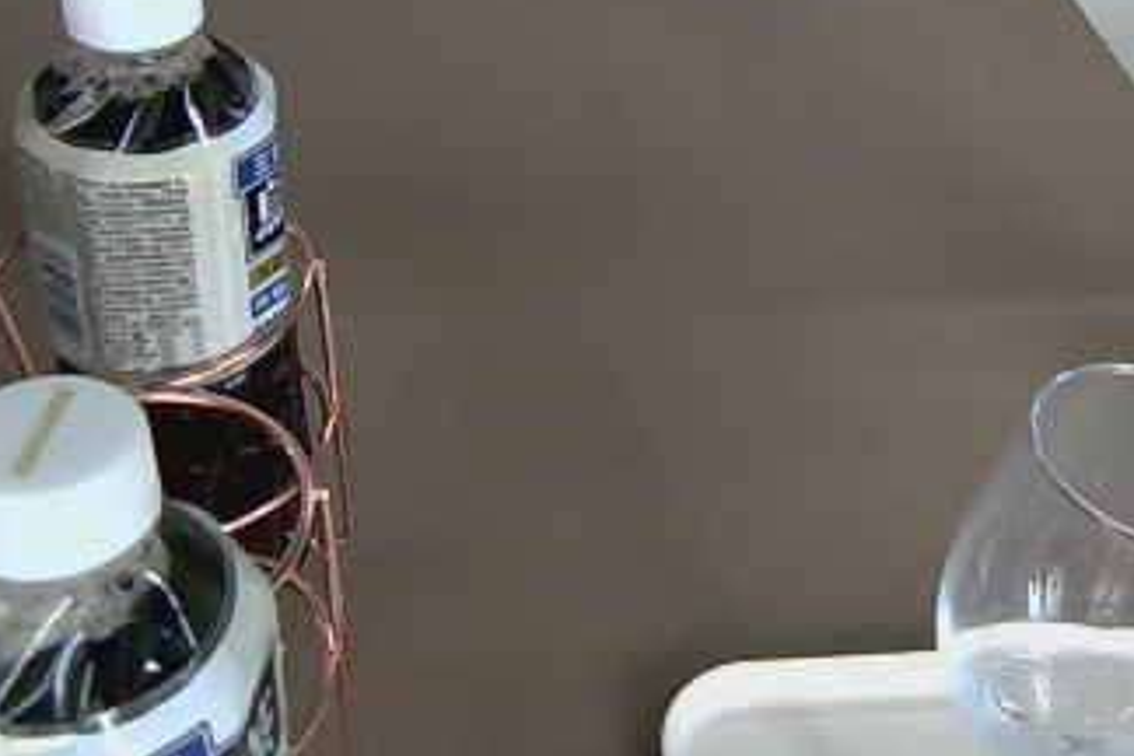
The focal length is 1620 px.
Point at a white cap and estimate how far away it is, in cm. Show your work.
Location: (43, 463)
Edge pixels: (29, 379), (68, 575)
Size in pixels = sqrt((68 - 29)**2 + (575 - 379)**2) = 200 px
Actual size ~ 3.6 cm
Depth = focal length * actual size / size in pixels = 1620 * 3.6 / 200 = 29.2 cm
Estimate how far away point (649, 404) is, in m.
0.657
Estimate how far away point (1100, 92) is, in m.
0.963
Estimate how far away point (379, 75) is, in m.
0.836
